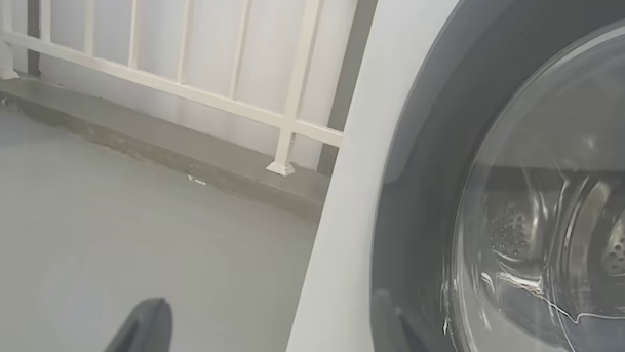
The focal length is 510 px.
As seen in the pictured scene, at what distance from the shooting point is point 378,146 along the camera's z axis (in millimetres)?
523

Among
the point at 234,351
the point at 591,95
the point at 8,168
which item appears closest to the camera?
the point at 591,95

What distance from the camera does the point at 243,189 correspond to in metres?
1.35

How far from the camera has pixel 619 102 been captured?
46.1 cm

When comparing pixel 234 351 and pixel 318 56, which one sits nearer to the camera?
pixel 234 351

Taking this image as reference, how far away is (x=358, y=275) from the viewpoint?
569mm

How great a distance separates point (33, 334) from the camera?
0.74 meters

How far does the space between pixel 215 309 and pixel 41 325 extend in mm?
297

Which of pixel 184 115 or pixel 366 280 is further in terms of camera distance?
pixel 184 115

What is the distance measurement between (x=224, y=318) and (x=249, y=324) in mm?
48

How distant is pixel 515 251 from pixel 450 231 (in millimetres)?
83

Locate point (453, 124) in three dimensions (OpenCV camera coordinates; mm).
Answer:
(129, -46, 475)

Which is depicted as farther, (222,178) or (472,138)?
(222,178)

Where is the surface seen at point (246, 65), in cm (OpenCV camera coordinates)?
(-17.5, -29.3, 135.9)

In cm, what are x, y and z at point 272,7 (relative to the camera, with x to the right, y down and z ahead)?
(-10.0, -41.8, 128.7)

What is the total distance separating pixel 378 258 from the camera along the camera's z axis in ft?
1.73

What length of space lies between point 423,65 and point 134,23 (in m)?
1.12

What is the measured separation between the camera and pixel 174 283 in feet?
3.13

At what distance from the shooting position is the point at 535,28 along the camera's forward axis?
43.6 centimetres

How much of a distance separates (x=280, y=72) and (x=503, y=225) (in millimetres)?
926

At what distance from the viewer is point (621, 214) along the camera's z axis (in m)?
0.50

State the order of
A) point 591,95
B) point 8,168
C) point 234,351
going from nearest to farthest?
1. point 591,95
2. point 234,351
3. point 8,168

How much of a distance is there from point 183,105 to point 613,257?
1.23 metres
